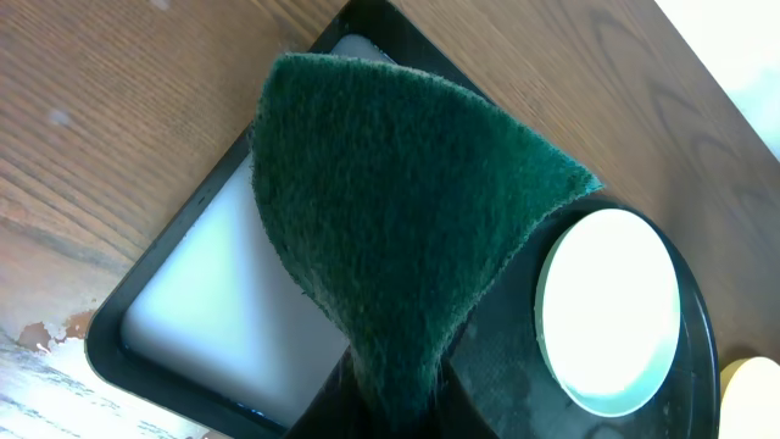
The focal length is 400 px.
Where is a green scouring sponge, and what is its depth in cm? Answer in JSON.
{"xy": [402, 207], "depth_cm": 6.1}
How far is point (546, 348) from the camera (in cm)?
32.3
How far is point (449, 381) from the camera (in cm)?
7.2
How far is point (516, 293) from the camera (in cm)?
33.4
